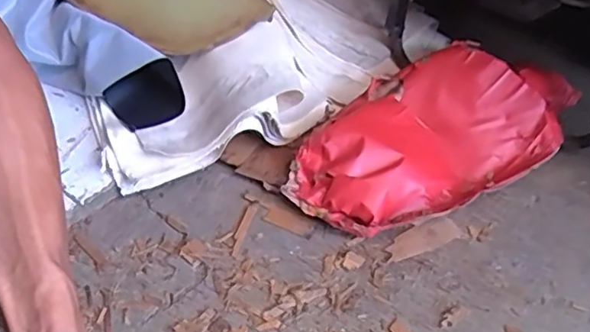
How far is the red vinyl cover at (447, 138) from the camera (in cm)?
68.3
